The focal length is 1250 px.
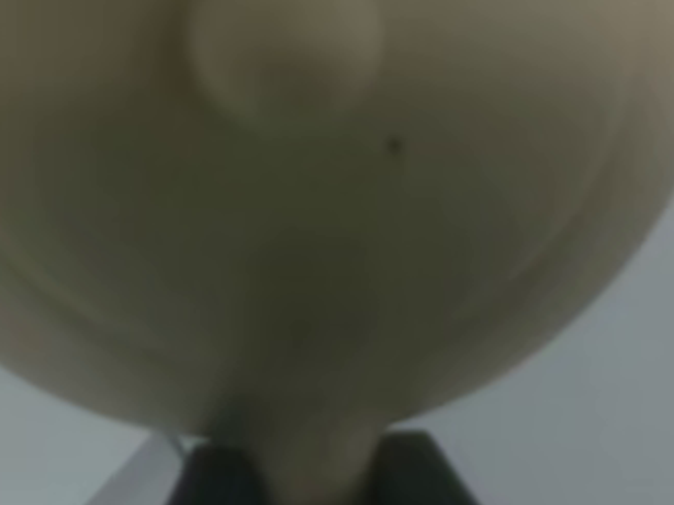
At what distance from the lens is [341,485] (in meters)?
0.105

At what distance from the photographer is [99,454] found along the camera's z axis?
43.2 cm

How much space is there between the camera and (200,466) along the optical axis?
0.362ft

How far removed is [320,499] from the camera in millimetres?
105

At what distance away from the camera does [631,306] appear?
42.6cm

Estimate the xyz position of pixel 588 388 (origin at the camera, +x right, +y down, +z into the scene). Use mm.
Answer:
(84, 46, 436)

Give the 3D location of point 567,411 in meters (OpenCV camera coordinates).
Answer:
(0.078, 0.054, 0.440)

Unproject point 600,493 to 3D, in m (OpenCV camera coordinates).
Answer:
(0.088, 0.080, 0.436)

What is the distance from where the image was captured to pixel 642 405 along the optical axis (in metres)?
0.427

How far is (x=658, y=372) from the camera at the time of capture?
423 mm

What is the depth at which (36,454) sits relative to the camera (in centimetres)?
39.6

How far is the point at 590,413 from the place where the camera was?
436 millimetres
